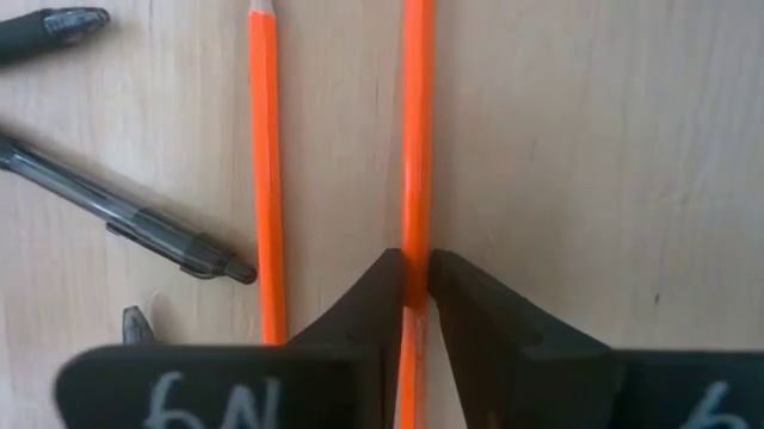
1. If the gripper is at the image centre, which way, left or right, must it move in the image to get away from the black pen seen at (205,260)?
right
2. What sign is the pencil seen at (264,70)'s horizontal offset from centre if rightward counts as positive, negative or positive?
negative
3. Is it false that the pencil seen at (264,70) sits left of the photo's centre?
no
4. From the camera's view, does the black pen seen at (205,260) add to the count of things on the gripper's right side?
no
